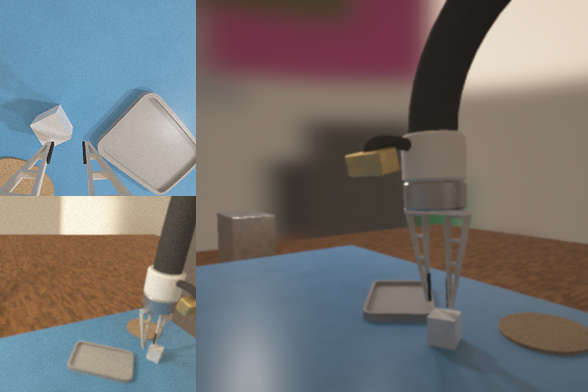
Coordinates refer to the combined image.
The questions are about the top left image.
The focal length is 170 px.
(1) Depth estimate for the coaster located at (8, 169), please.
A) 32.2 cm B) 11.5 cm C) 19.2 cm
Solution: C) 19.2 cm
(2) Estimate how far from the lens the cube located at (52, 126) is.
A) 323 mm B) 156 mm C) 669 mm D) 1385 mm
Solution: B) 156 mm
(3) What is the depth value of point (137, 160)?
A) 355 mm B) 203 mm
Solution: B) 203 mm
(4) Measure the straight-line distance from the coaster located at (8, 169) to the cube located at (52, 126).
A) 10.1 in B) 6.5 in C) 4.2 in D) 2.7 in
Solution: C) 4.2 in
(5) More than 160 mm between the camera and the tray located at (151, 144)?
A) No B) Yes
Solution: B) Yes
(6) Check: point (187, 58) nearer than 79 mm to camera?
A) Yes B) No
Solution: B) No
